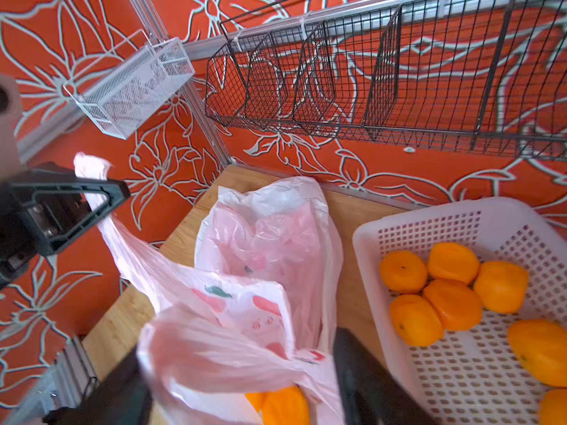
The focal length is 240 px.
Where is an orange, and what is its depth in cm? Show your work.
Location: (457, 304)
Edges: (438, 313), (473, 290)
Span in the image = √((473 - 438)² + (313 - 290)²) = 42 px
Real span ≈ 6.5 cm
Distance from the camera = focal length × real span / span in the image = 240 × 6.5 / 42 = 37.1 cm
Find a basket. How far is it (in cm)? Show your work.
Location: (126, 96)
Edges: (88, 117), (176, 37)
Span in the image = √((176 - 88)² + (117 - 37)²) = 119 px
Real span ≈ 27.4 cm
Distance from the camera = focal length × real span / span in the image = 240 × 27.4 / 119 = 55.3 cm
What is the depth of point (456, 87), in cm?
37.6
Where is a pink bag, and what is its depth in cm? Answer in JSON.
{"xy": [256, 245], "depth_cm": 60.8}
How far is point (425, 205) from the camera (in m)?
0.56
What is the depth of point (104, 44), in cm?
59.5
